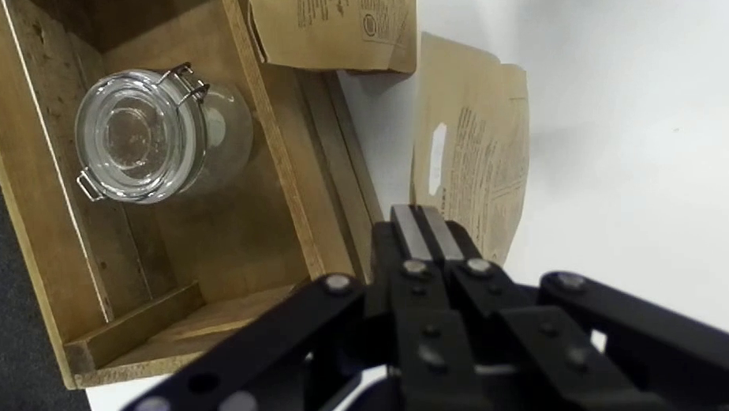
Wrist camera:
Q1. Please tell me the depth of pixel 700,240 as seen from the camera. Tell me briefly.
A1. About 14.9 inches.

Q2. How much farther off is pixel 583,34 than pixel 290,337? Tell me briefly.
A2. Close to 10.7 inches.

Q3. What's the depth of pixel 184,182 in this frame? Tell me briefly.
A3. Somewhere near 14.6 inches.

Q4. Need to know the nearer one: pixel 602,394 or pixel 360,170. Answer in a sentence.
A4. Pixel 602,394 is the nearer one.

